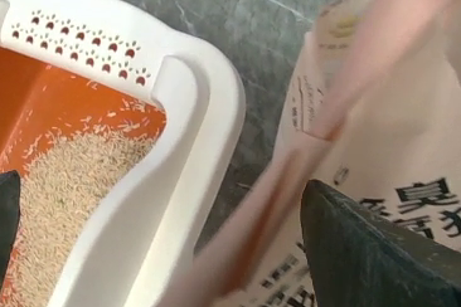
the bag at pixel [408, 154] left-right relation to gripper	Right
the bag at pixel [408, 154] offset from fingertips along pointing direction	2.4 centimeters
